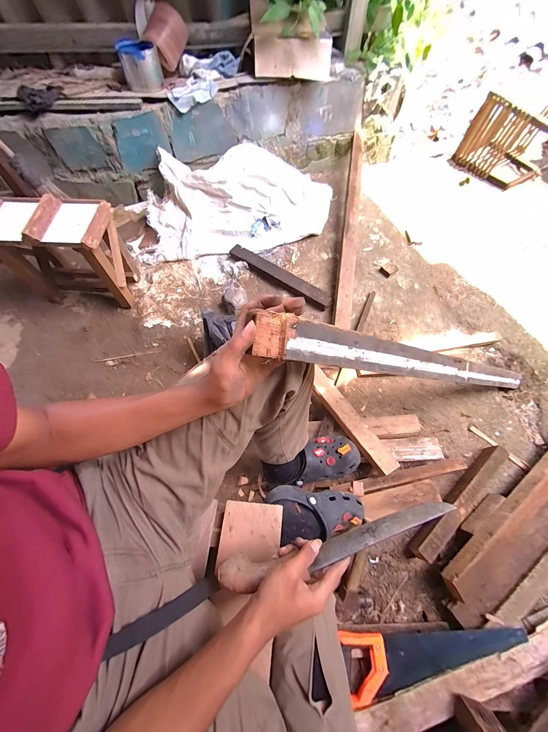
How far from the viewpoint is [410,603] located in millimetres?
663

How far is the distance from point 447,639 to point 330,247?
1287 mm

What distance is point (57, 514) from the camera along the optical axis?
305 millimetres

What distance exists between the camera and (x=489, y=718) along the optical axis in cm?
50.1

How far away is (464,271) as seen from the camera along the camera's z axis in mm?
1268

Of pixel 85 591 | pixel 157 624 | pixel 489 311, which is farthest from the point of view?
pixel 489 311

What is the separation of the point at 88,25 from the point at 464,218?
1.89 m

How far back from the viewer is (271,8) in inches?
39.92

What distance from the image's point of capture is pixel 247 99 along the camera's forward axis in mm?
1142

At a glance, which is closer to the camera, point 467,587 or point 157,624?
point 157,624

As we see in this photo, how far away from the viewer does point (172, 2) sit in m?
1.09

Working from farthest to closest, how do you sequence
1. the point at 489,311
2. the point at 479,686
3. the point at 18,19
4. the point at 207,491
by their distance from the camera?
the point at 18,19
the point at 489,311
the point at 479,686
the point at 207,491

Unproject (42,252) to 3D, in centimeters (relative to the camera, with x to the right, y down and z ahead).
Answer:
(-87.1, -42.5, 100.0)

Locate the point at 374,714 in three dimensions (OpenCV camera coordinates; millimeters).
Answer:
(206, 713, 545)

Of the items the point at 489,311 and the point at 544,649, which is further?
the point at 489,311

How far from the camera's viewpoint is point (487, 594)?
0.62m

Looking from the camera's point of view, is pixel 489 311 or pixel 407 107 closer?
pixel 489 311

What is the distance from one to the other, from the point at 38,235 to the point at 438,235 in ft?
5.46

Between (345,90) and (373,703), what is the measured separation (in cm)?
210.7

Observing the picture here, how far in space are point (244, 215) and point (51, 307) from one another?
88.0 cm

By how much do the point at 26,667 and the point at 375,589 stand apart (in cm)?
72.7

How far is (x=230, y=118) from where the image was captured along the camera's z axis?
3.851ft

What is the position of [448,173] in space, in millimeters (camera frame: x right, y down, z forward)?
(975, -1075, 1485)
